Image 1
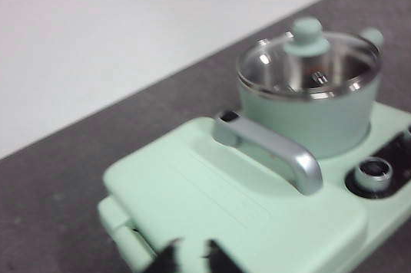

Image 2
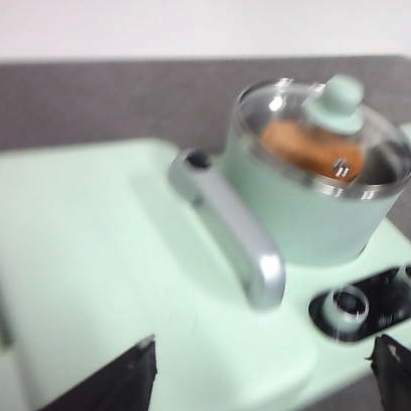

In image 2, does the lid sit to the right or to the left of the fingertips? right
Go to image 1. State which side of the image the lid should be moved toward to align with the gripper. left
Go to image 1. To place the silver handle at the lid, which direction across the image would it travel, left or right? right
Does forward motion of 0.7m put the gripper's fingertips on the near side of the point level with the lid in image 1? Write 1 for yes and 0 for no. 0
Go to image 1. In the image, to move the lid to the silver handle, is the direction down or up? down
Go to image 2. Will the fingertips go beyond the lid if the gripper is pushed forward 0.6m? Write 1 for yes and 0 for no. 1
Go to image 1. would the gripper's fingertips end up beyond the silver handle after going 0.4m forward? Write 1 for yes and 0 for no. 1
